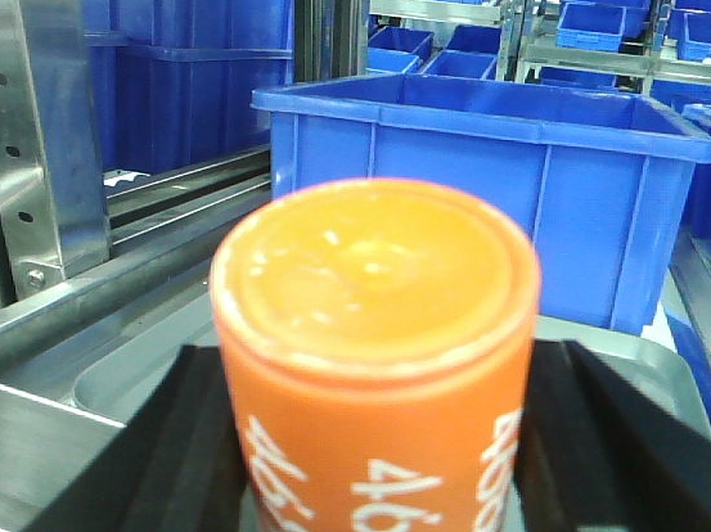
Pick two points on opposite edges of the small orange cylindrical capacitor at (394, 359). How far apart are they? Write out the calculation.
True span ≈ 4.1 cm
Edges: (223, 359), (530, 359)
Span in pixels = 530 − 223 = 307 px
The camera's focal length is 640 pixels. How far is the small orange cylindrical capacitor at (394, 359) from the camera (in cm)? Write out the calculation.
Distance = focal length × true span ÷ span in pixels = 640 × 4.1 ÷ 307 = 8.5 cm
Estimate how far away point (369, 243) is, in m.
0.09
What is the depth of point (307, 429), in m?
0.08
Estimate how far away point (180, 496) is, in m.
0.08
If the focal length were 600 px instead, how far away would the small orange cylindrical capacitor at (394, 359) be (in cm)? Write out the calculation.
Distance = focal length × true span ÷ span in pixels = 600 × 4.1 ÷ 307 = 8.0 cm
